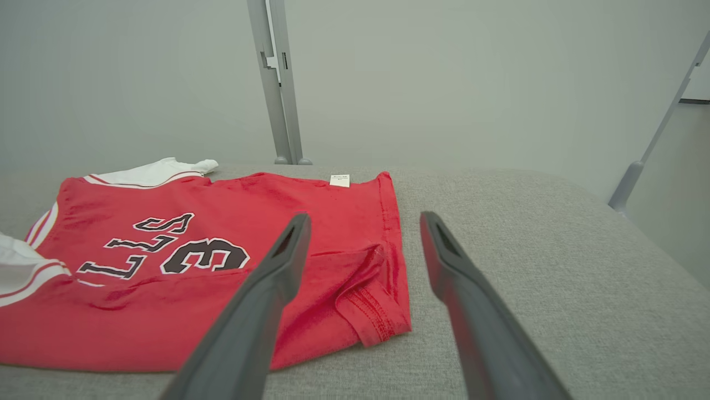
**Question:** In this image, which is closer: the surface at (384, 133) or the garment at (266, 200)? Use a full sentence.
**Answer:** Comparing the surface at (384, 133) and the garment at (266, 200), the smaller distance from the camera belongs to the garment at (266, 200).

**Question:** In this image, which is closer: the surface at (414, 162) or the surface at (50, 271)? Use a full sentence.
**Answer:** Comparing the surface at (414, 162) and the surface at (50, 271), the smaller distance from the camera belongs to the surface at (50, 271).

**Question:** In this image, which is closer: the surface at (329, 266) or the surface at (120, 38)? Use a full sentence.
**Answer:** Comparing the surface at (329, 266) and the surface at (120, 38), the smaller distance from the camera belongs to the surface at (329, 266).

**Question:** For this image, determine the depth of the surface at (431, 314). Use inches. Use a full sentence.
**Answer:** Looking through the camera, the surface at (431, 314) is about 8.3 in away.

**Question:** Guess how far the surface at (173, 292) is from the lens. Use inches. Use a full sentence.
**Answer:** The surface at (173, 292) is at a depth of 8.4 in.

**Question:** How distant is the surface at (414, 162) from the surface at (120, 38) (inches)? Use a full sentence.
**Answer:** The 3D distance between the surface at (120, 38) and the surface at (414, 162) comes to 31.2 in.

